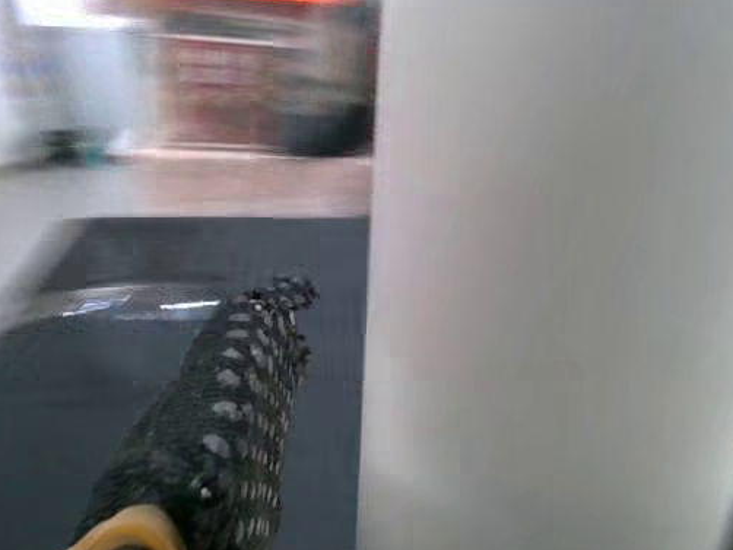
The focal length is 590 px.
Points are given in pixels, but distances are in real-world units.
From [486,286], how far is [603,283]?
1.0 centimetres

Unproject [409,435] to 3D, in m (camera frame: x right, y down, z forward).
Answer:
(0.005, 0.016, 0.061)

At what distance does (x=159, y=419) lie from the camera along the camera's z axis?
63mm

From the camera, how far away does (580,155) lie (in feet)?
0.157

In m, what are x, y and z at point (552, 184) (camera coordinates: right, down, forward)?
(0.016, -0.008, 0.049)

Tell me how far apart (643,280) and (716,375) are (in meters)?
0.012

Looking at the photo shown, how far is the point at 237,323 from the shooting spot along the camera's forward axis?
7.7 cm

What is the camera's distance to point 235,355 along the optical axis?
0.231ft

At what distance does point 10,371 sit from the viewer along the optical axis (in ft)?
1.390

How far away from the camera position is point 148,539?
5.6 cm

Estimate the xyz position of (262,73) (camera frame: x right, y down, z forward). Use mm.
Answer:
(-175, -342, 988)

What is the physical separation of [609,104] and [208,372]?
0.049m

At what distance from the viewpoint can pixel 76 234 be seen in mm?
658

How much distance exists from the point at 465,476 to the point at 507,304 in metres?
0.018

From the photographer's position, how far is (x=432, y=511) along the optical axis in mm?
62

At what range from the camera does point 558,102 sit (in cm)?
4.7
